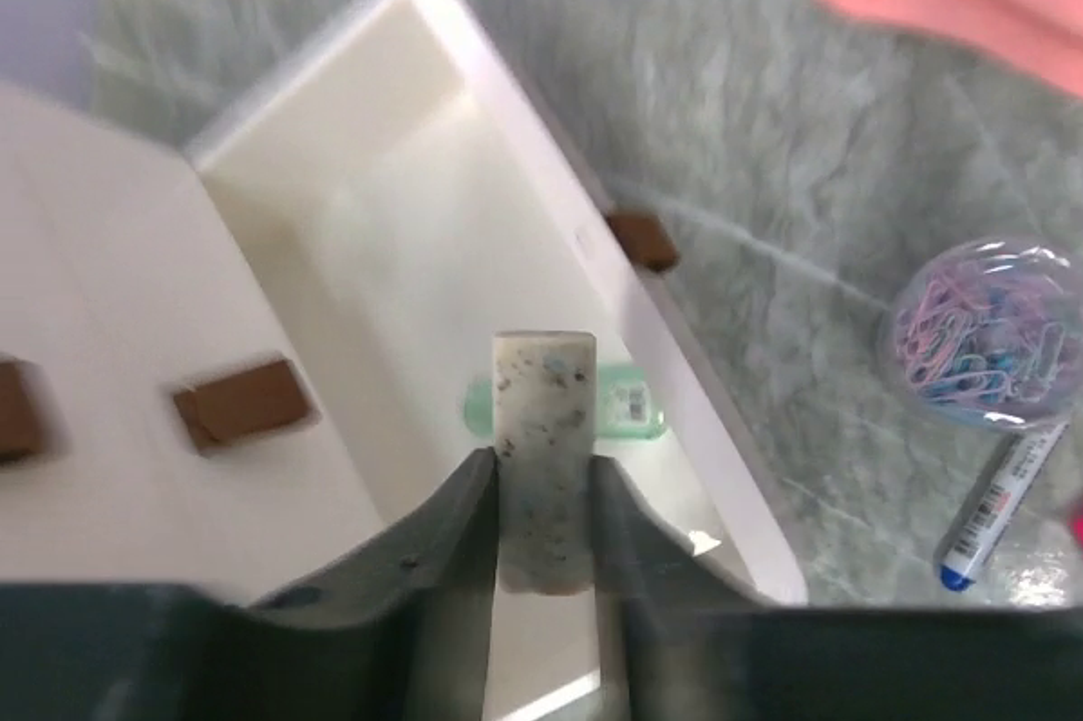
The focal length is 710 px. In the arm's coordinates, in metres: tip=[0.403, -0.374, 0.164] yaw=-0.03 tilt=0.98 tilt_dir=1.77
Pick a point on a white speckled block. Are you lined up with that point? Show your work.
White speckled block: at (543, 445)
Where the gripper would land if lowered vertically: (548, 469)
Error right in the picture ≈ 0.003 m
Error up in the picture ≈ 0.005 m
Picture right, in the arm's axes = (cos(yaw), sin(yaw)) = (cos(-0.03), sin(-0.03)) = (1.000, -0.030)
Picture up, in the arm's axes = (-sin(yaw), cos(yaw)) = (0.030, 1.000)
Move = error right × picture right + error up × picture up = 0.003 × (1.000, -0.030) + 0.005 × (0.030, 1.000) = (0.003, 0.005) m
New position = tip + move = (0.403, -0.374) + (0.003, 0.005) = (0.406, -0.369) m
Length of the move = √(0.003² + 0.005²) = 0.006 m
Lined up (within 0.02 m)? 0.006 < 0.02, so yes
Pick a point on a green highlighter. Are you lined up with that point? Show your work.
Green highlighter: at (628, 400)
Where the gripper would land if lowered vertically: (548, 469)
Error right in the picture ≈ -0.020 m (measured parallel to the ground, though from here the point appears right of the landing spot)
Error up in the picture ≈ 0.020 m
Picture right, in the arm's axes = (cos(yaw), sin(yaw)) = (cos(-0.03), sin(-0.03)) = (1.000, -0.030)
Picture up, in the arm's axes = (-sin(yaw), cos(yaw)) = (0.030, 1.000)
Move = error right × picture right + error up × picture up = -0.020 × (1.000, -0.030) + 0.020 × (0.030, 1.000) = (-0.019, 0.021) m
New position = tip + move = (0.403, -0.374) + (-0.019, 0.021) = (0.384, -0.353) m
Length of the move = √((-0.019)² + 0.021²) = 0.028 m
Lined up (within 0.02 m)? 0.028 ≥ 0.02, so no
